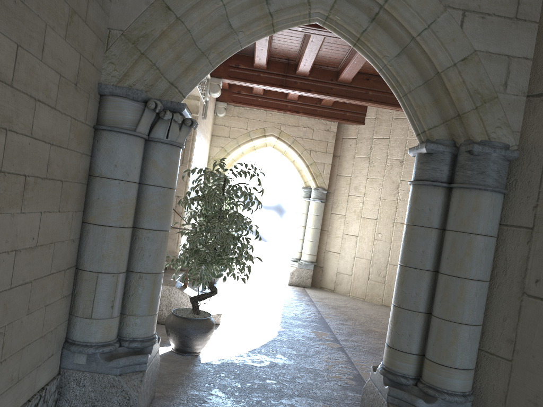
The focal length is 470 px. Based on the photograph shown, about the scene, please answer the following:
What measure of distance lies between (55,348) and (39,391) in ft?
0.68

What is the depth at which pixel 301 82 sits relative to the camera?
21.3ft

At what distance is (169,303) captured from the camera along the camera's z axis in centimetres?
454

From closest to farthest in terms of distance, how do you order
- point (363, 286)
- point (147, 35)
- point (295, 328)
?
point (147, 35)
point (295, 328)
point (363, 286)

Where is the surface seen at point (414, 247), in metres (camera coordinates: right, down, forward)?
(0.78, 0.12, 2.58)

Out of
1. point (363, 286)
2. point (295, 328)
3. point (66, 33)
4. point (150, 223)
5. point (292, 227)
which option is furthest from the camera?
point (292, 227)

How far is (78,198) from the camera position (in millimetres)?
2228

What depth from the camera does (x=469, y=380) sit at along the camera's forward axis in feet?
7.97

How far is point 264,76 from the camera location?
6.47 metres

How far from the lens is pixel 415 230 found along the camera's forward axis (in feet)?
8.46

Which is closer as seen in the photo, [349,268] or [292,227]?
[349,268]

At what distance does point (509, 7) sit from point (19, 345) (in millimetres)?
2747

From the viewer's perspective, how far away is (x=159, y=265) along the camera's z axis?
254 centimetres

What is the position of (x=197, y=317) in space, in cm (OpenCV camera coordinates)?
(-59, 74, 375)

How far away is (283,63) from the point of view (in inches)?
255

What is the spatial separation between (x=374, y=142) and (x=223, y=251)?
5.03 metres

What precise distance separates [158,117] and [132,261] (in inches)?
30.1

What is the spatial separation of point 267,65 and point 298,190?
3.92 m

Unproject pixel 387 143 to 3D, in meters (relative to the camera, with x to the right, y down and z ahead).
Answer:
(1.92, -1.35, 7.73)

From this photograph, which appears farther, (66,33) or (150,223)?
(150,223)

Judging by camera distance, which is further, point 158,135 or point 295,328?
point 295,328

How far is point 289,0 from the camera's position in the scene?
2475mm

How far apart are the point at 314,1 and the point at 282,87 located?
406cm
